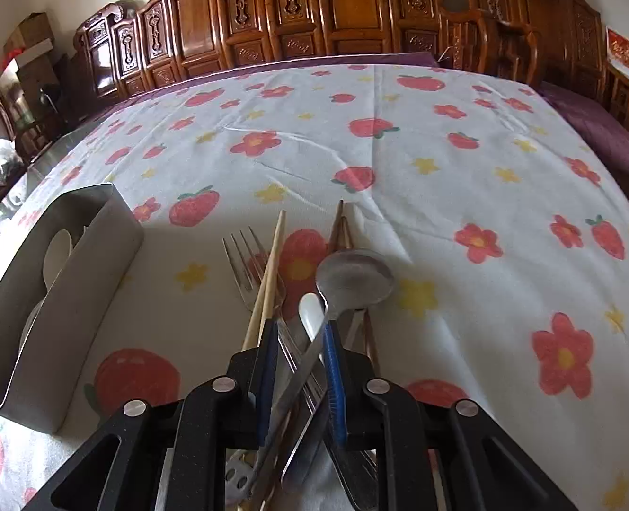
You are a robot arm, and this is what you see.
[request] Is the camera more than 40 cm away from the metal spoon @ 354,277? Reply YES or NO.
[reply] NO
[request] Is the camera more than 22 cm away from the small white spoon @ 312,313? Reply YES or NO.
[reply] NO
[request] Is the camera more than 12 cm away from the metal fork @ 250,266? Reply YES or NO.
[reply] YES
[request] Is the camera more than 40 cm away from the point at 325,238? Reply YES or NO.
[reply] NO
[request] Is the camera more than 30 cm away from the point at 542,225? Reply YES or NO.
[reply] NO
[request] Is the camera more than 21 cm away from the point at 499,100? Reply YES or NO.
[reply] YES
